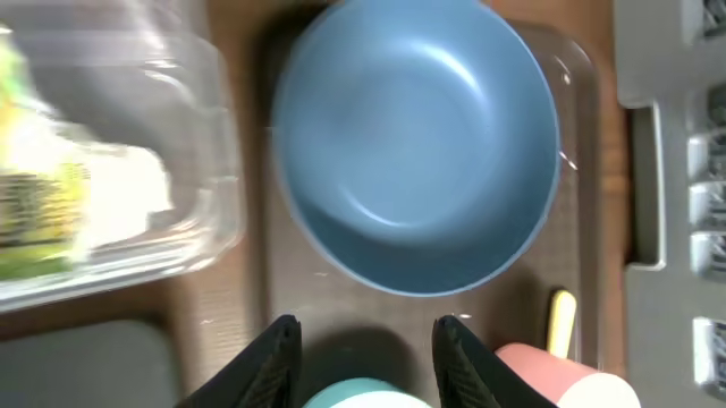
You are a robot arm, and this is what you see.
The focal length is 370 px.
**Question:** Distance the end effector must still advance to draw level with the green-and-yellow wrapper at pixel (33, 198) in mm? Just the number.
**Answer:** 79

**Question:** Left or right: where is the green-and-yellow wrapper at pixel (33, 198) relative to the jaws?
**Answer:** left

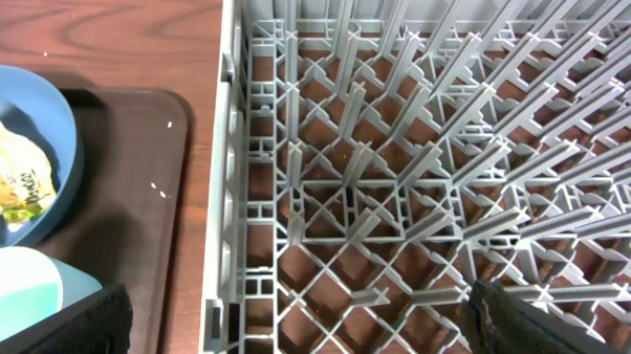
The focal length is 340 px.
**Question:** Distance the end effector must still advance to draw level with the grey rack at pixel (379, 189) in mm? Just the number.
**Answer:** 222

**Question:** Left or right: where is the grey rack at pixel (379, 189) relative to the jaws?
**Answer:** right

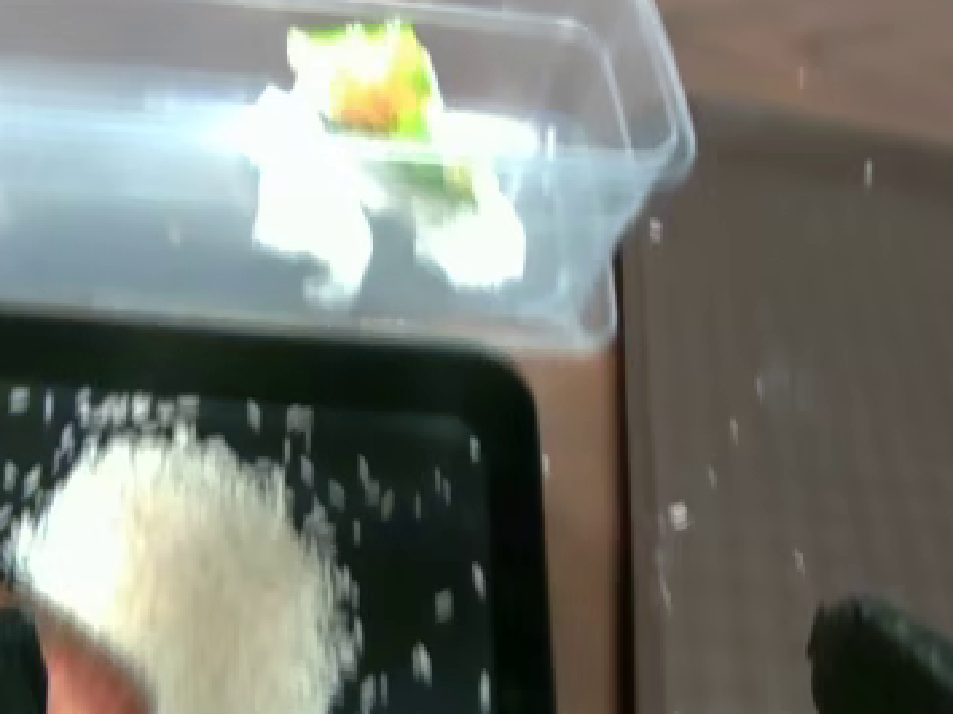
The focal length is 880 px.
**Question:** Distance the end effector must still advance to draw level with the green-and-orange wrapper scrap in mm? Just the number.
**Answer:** 314

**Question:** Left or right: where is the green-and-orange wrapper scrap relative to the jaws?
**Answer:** left

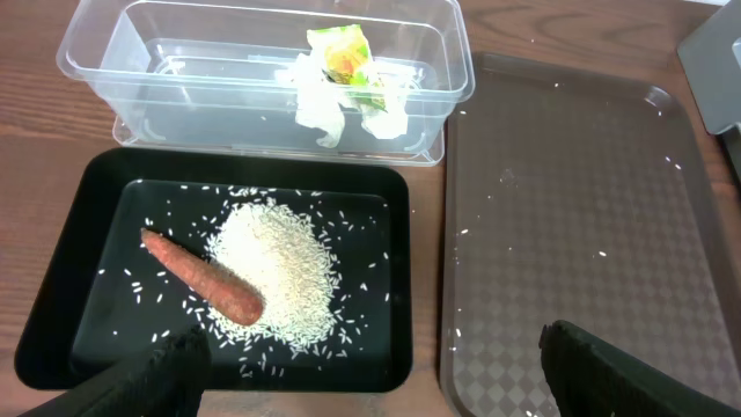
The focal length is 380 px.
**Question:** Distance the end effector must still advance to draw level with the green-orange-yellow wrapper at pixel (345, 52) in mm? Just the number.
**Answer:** 339

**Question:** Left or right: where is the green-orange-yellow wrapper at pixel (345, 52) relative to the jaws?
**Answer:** left

